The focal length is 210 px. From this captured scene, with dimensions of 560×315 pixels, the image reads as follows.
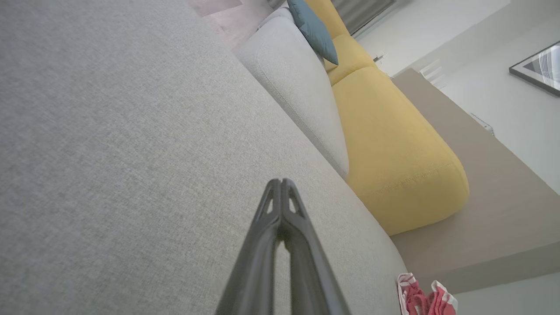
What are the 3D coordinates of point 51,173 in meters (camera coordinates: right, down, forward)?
(-0.131, 0.004, 0.117)

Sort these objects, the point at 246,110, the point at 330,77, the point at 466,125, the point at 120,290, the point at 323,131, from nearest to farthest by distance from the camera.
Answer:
the point at 120,290
the point at 246,110
the point at 323,131
the point at 466,125
the point at 330,77

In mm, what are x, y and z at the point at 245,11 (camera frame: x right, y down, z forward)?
(-313, -1423, 1924)

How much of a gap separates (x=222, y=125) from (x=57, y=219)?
16.6cm

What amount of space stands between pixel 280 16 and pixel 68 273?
5.306 ft

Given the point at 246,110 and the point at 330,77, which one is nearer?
the point at 246,110

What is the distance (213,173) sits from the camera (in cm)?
20.6

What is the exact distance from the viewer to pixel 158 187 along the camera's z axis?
16.0 centimetres

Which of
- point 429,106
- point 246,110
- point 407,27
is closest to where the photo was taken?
point 246,110

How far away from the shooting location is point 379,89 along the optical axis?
1.19 metres

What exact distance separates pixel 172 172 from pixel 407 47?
94.84 inches

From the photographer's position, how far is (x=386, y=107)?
102.7 cm

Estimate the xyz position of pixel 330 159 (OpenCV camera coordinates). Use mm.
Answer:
(176, -24, 740)

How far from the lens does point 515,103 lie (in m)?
1.19

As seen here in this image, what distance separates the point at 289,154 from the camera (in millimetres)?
344

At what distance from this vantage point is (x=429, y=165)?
0.70 m

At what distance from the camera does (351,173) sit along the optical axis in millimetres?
875

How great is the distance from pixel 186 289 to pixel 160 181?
0.08 metres

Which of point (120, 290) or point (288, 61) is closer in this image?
point (120, 290)

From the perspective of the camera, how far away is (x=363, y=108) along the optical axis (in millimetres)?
1141

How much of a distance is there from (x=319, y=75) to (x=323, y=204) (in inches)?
35.97

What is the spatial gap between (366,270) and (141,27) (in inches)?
18.78
